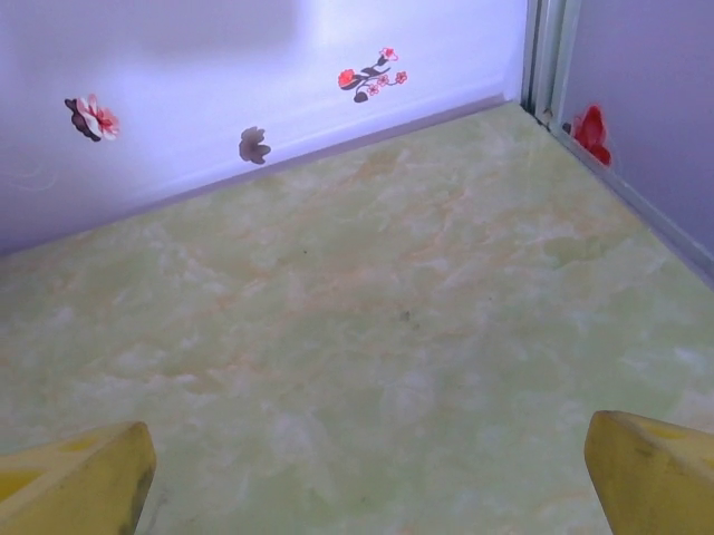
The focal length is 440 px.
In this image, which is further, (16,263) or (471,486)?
(16,263)

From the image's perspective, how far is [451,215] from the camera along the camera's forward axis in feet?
1.18

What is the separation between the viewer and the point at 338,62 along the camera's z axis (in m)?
0.41

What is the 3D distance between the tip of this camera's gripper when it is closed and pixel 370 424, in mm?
173

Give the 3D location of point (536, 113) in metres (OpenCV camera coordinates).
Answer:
(0.192, -0.170, 0.472)

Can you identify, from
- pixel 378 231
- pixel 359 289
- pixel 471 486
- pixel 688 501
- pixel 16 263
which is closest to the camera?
pixel 688 501

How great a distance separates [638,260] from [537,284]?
7.2 cm

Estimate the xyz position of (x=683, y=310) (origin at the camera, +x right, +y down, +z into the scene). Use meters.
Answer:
(0.200, 0.026, 0.266)

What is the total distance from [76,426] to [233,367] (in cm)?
11.3

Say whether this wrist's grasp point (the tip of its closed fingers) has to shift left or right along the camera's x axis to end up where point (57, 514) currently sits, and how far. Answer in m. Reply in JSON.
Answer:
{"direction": "left", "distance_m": 0.049}

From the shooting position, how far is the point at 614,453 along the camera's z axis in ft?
0.28

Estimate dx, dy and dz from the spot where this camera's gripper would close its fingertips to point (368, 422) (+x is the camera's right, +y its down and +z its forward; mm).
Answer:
(3, 55, 164)

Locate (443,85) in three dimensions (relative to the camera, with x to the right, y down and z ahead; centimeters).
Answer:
(8.8, -19.4, 45.8)

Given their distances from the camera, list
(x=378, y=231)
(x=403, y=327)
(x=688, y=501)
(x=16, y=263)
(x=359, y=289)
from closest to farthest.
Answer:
(x=688, y=501)
(x=403, y=327)
(x=359, y=289)
(x=378, y=231)
(x=16, y=263)

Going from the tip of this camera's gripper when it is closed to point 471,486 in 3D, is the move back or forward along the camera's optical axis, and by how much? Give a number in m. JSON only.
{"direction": "forward", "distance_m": 0.131}

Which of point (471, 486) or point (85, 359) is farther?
point (85, 359)

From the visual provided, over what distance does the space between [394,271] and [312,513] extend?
0.17 metres

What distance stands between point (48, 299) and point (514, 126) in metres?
0.47

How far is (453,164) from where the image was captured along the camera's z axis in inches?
15.99

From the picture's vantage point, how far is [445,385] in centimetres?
26.4

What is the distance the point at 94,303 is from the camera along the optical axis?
0.37 m

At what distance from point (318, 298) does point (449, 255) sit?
0.342ft

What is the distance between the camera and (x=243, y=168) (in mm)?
465

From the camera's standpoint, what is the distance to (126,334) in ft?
1.12

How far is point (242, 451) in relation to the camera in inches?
10.22

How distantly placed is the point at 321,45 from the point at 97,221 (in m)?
0.30

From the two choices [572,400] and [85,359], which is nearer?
[572,400]
